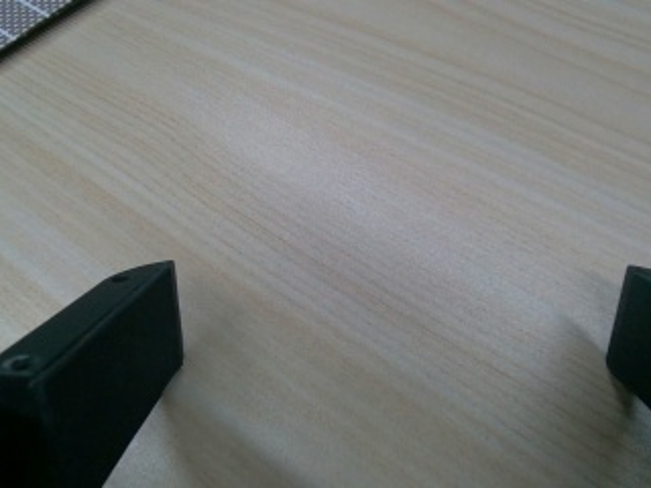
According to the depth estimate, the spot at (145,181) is 12 cm from the camera.
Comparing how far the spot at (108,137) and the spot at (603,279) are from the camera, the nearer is the spot at (603,279).
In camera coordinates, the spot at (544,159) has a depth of 12 cm.
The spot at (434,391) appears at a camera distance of 9 cm.
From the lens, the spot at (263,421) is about 9 cm away.
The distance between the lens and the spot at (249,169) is 12 cm.
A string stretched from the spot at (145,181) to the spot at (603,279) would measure 12 cm.
